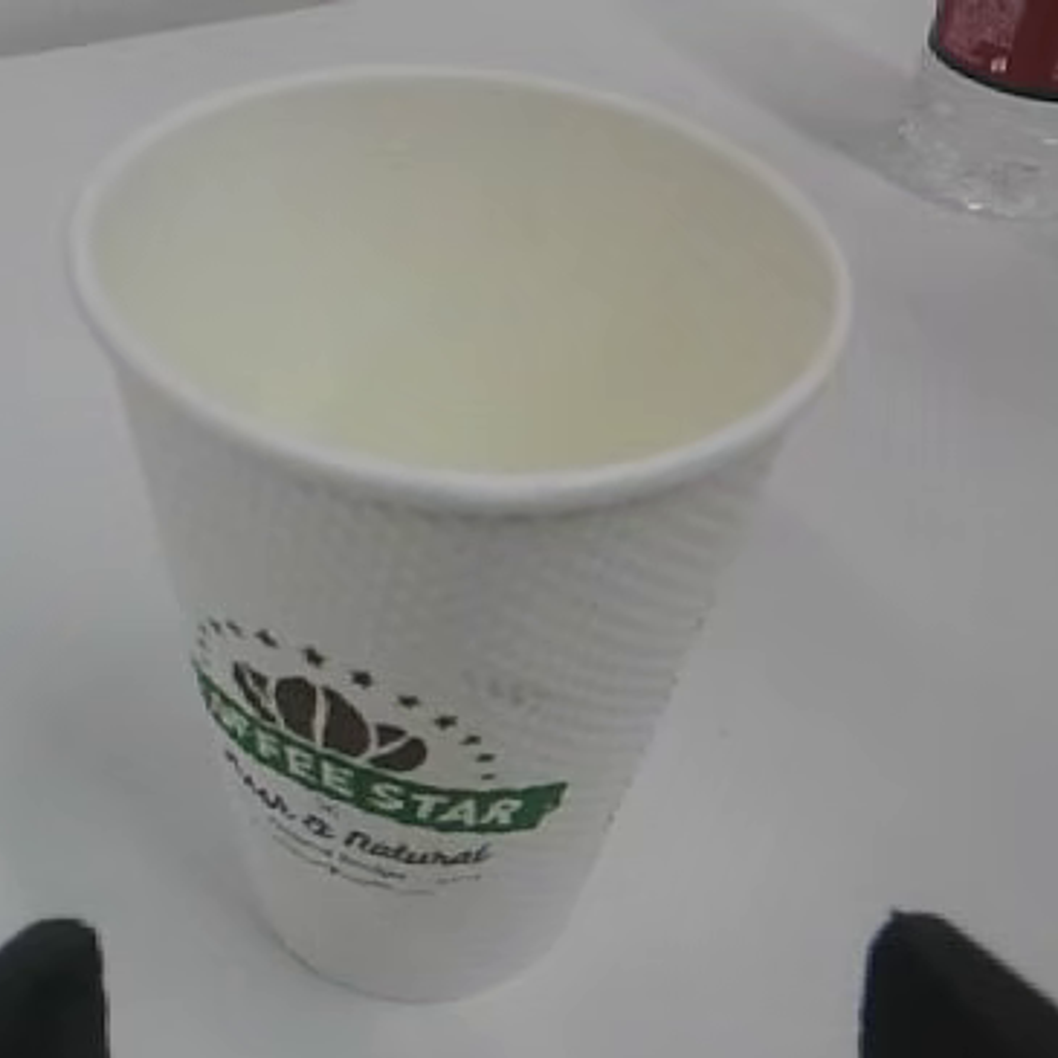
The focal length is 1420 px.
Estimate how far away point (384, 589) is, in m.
0.146
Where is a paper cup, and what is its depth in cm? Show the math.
Pixel: (468, 346)
Edges: (398, 71), (617, 804)
Size in the image = sqrt((617 - 398)**2 + (804 - 71)**2) = 765 px
True size ~ 10.3 cm
Depth = focal length * true size / size in the image = 1420 * 10.3 / 765 = 19.1 cm
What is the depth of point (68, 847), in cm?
24.1
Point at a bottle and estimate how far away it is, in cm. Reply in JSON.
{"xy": [1027, 100], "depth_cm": 38.7}
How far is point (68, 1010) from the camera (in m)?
0.108
